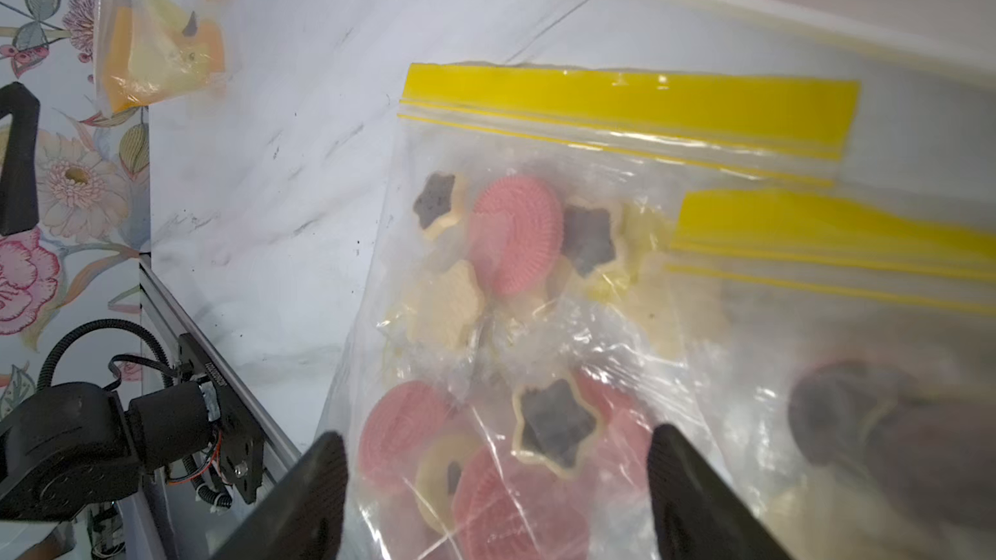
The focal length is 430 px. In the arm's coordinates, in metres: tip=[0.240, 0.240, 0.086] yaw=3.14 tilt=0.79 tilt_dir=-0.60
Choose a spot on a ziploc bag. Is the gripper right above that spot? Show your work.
Ziploc bag: at (511, 374)
Going straight down, the gripper lands at: (627, 367)
Error right in the picture ~ -0.048 m
Error up in the picture ~ -0.014 m
Picture right, in the arm's axes = (cos(yaw), sin(yaw)) = (cos(3.14), sin(3.14)) = (-1.000, 0.002)
Picture up, in the arm's axes = (-sin(yaw), cos(yaw)) = (-0.002, -1.000)
Move = error right * picture right + error up * picture up = -0.048 * (-1.000, 0.002) + (-0.014) * (-0.002, -1.000) = (0.048, 0.014) m
New position = tip + move = (0.240, 0.240) + (0.048, 0.014) = (0.288, 0.254) m
Distance to move = sqrt(0.048**2 + 0.014**2) = 0.050 m
Lined up (within 0.02 m)? 0.050 >= 0.02, so no
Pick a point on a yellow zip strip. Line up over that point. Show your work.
Yellow zip strip: at (502, 132)
Going straight down, the gripper lands at: (627, 367)
Error right in the picture ~ -0.053 m
Error up in the picture ~ 0.080 m
Picture right, in the arm's axes = (cos(yaw), sin(yaw)) = (cos(3.14), sin(3.14)) = (-1.000, 0.002)
Picture up, in the arm's axes = (-sin(yaw), cos(yaw)) = (-0.002, -1.000)
Move = error right * picture right + error up * picture up = -0.053 * (-1.000, 0.002) + 0.080 * (-0.002, -1.000) = (0.053, -0.080) m
New position = tip + move = (0.240, 0.240) + (0.053, -0.080) = (0.293, 0.160) m
Distance to move = sqrt(0.053**2 + (-0.080)**2) = 0.096 m
Lined up to begin with (within 0.02 m)? 0.096 >= 0.02, so no
